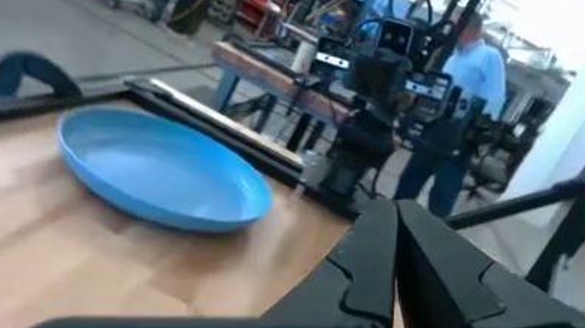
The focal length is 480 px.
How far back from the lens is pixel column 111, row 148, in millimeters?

620 millimeters.

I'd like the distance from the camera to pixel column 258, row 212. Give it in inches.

23.1 inches.

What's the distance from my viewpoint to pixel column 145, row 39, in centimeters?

485.4 centimeters.

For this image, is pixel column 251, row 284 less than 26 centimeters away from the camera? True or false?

False.

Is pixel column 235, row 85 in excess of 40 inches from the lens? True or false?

True.

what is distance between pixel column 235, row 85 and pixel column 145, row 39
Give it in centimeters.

319.4 centimeters.

